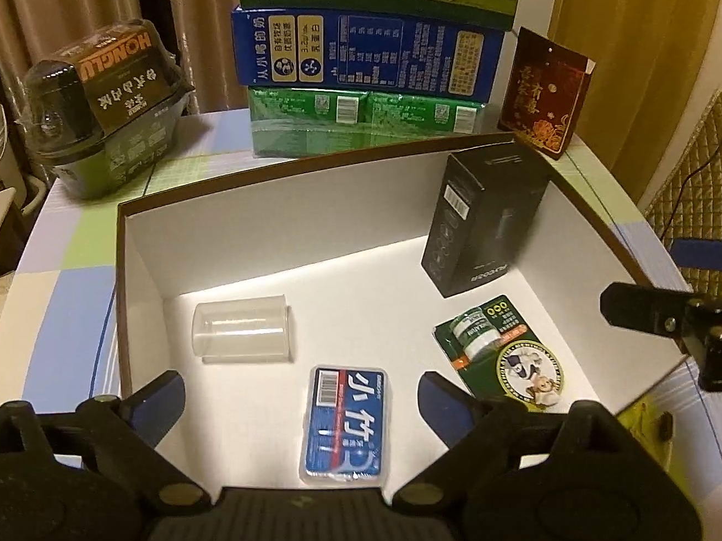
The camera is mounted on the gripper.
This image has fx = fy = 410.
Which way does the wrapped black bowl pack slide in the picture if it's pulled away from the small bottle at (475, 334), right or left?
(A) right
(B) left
B
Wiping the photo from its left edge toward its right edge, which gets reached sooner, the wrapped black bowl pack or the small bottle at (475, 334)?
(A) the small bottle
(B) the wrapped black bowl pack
B
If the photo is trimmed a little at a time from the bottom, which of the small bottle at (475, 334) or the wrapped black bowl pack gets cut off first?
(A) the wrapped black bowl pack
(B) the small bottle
B
